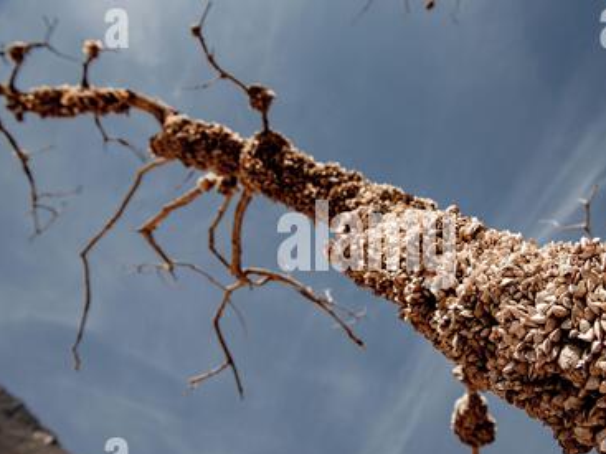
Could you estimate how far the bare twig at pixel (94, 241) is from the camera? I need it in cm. It's roughly 57 cm from the lens.
